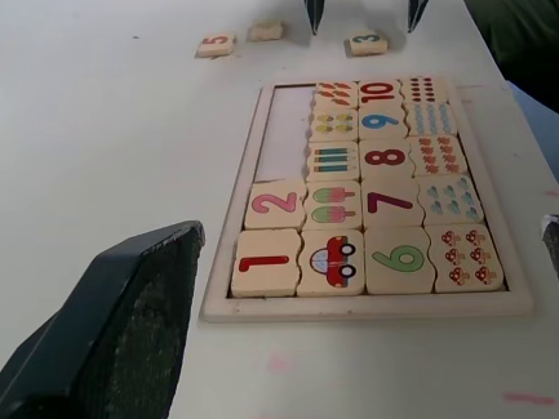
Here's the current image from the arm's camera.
Distance between point column 314, row 8 and point column 7, row 206 please
In cm, please. Roughly is fine. Leave out the unit. 27
Compute the depth of point column 314, row 8 in camera coordinates. In cm, please. Roughly is fine. Leave out the unit. 41
what is distance between point column 79, row 240 and point column 223, row 346
In cm, please. Roughly is fine. Leave out the unit. 10
Camera distance of point column 79, row 240 (cm)? Roughly is fine. Leave out the unit. 25
